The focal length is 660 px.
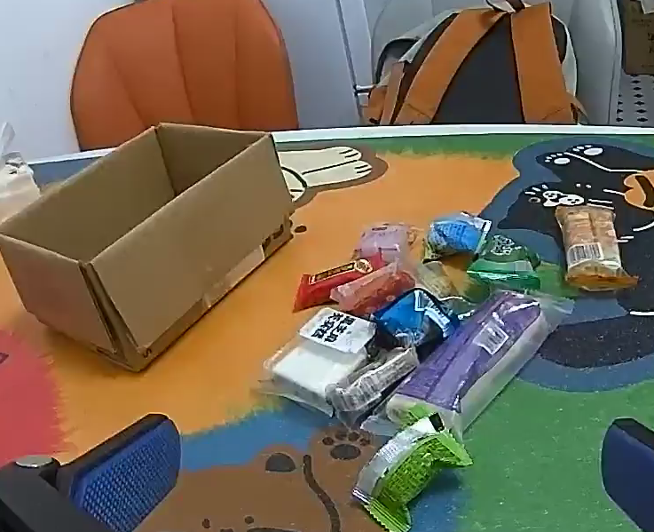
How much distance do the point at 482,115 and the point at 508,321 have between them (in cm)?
62.6

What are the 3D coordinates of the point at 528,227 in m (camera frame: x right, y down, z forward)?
(0.168, -0.032, 0.537)

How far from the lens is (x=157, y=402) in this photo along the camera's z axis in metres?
0.45

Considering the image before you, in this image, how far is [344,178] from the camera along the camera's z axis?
2.257ft

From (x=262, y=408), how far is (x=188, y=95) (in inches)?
43.46

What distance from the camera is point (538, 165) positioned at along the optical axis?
625 millimetres

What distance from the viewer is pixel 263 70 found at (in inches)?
51.61

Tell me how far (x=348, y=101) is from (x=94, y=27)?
0.60 meters

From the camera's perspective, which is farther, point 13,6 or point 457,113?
point 13,6

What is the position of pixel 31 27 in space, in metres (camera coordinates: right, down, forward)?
(-0.610, -0.478, 1.198)

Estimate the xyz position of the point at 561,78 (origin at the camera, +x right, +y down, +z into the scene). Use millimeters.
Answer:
(340, -276, 905)

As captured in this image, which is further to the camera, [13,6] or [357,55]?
[357,55]

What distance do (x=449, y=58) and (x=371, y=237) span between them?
0.60 metres

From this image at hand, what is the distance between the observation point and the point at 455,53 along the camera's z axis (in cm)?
101.3

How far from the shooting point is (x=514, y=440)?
0.35 metres

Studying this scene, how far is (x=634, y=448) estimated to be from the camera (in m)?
0.11

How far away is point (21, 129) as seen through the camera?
1203mm

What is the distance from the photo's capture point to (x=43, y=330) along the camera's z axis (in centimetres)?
56.4

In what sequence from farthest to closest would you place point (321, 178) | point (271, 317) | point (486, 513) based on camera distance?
point (321, 178)
point (271, 317)
point (486, 513)

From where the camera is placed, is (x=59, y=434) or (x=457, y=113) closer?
(x=59, y=434)

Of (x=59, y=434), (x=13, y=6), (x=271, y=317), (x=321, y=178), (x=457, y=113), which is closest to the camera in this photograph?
(x=59, y=434)

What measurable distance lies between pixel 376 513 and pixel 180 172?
423mm

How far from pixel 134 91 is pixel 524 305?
1.17 metres
